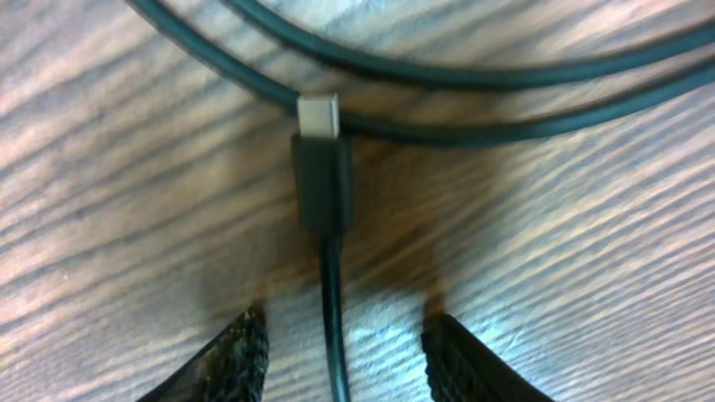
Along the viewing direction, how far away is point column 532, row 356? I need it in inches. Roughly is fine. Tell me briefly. 4 inches, roughly.
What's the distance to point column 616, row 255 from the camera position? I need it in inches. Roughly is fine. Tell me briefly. Approximately 4 inches.
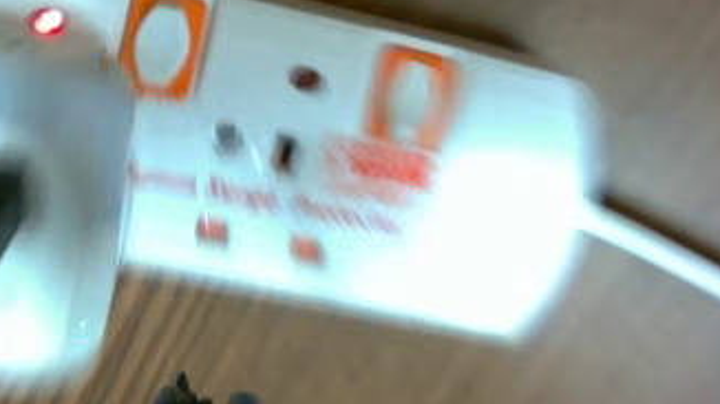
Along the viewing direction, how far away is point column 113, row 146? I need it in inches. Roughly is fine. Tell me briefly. 5 inches, roughly.
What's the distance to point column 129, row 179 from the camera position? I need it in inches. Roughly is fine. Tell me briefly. Approximately 6 inches.
